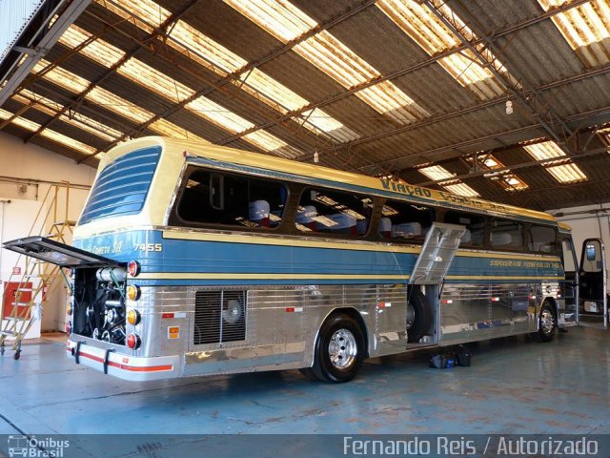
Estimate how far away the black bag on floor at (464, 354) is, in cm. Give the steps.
Endpoints: (463, 345), (463, 366)
True size ≈ 38.2 cm
Size in the image = 366 − 345 = 21 px
Focal length ≈ 510 px
Depth = focal length × true size ÷ size in the image = 510 × 38.2 ÷ 21 = 927.7 cm
